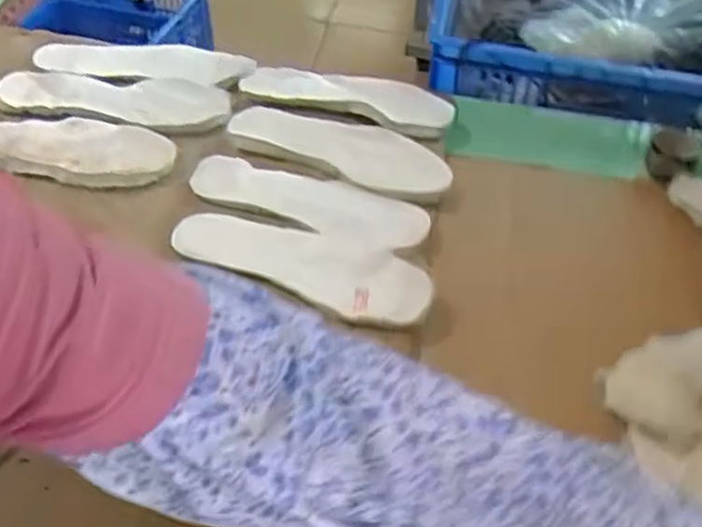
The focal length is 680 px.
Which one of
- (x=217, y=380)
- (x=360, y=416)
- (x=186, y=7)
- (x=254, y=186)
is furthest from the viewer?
(x=186, y=7)

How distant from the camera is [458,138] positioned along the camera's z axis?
857 millimetres

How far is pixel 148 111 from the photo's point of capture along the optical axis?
84.8 centimetres

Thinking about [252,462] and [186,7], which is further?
[186,7]

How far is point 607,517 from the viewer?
0.32m

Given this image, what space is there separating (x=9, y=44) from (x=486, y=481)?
90.0 cm

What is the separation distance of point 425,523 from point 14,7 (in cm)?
118.8

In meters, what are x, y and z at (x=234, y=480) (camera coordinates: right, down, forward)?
(-0.044, 0.083, 0.260)

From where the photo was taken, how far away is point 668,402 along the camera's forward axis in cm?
56.5

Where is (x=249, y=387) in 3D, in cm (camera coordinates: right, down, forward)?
(-3.9, 4.8, 26.5)

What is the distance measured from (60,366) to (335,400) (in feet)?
0.37

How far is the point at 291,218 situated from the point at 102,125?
275mm

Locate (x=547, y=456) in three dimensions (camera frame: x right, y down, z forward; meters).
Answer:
(0.096, 0.094, 0.322)

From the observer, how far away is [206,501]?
10.79 inches

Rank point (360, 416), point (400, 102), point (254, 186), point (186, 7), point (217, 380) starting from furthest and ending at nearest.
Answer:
point (186, 7), point (400, 102), point (254, 186), point (360, 416), point (217, 380)

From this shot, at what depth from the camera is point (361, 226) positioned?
28.40 inches

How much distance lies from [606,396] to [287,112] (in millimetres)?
509

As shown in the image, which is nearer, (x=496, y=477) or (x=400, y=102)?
(x=496, y=477)

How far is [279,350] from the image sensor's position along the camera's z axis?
278 millimetres

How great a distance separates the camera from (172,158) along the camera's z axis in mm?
813

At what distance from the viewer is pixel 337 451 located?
0.30 metres

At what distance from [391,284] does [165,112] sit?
364mm

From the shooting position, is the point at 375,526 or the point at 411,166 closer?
the point at 375,526
